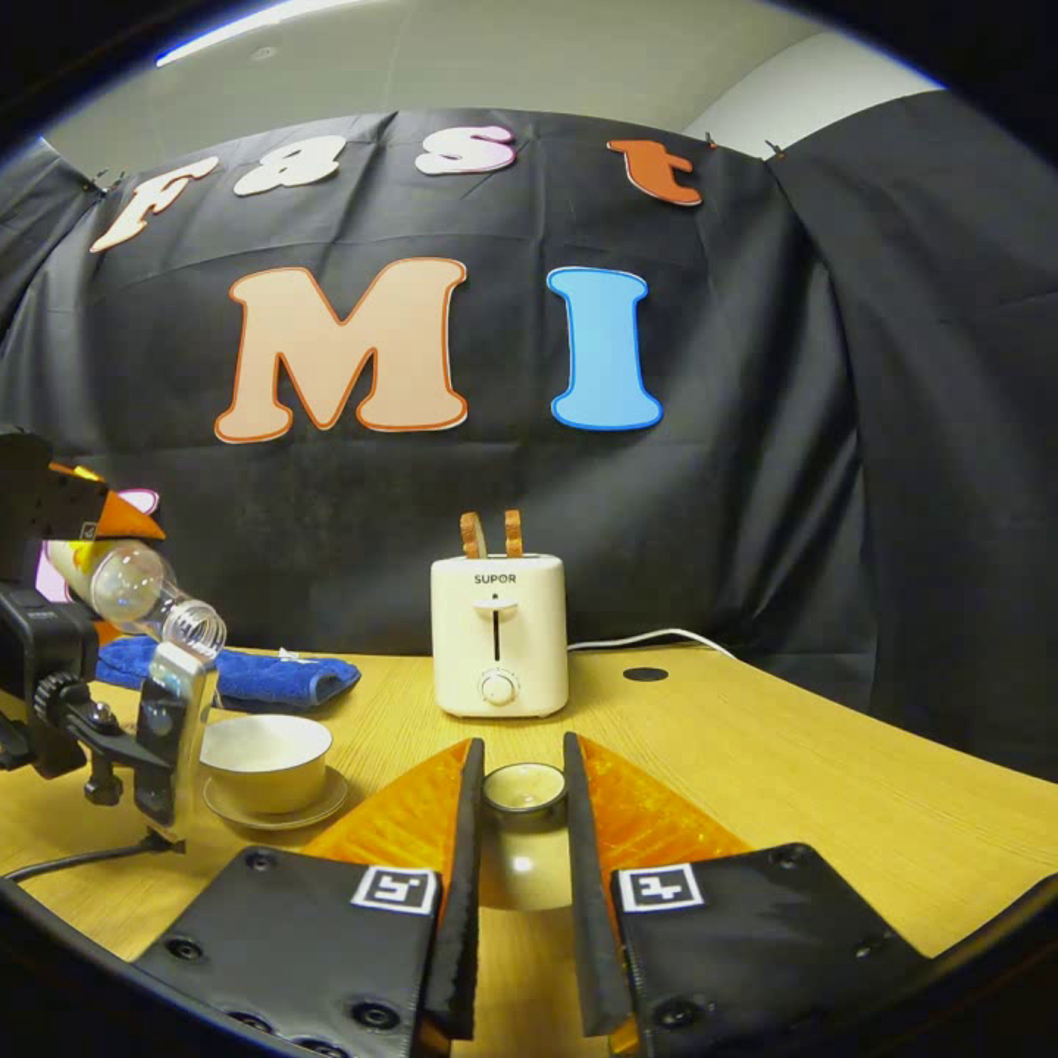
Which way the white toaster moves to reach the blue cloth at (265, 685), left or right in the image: left.
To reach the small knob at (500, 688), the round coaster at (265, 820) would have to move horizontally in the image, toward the right.
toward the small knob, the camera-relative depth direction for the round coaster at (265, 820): farther
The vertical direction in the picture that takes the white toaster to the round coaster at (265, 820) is down.
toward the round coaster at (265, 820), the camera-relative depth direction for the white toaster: closer
